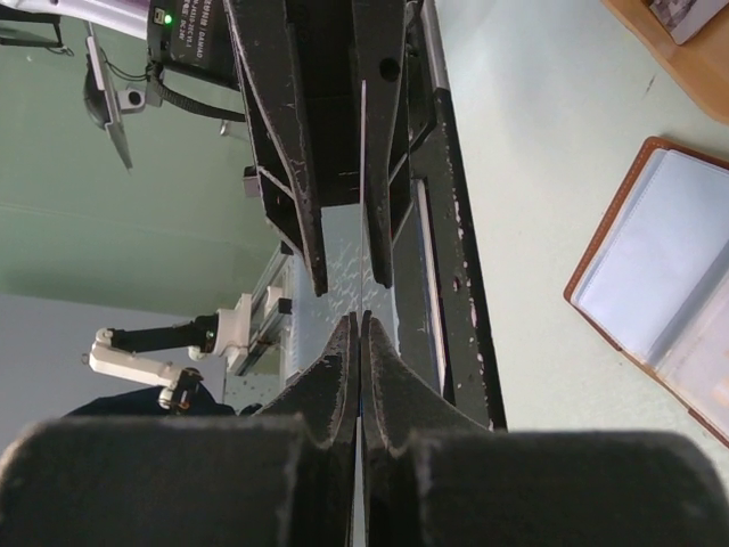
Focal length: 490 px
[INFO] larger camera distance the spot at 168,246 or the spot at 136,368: the spot at 168,246
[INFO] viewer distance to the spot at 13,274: 1.82 metres
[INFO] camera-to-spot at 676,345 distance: 0.23 metres
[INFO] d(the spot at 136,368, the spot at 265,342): 0.25 metres
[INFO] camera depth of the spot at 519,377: 0.33 metres
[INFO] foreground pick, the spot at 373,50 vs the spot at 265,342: the spot at 373,50
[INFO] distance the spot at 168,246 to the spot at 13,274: 0.63 metres
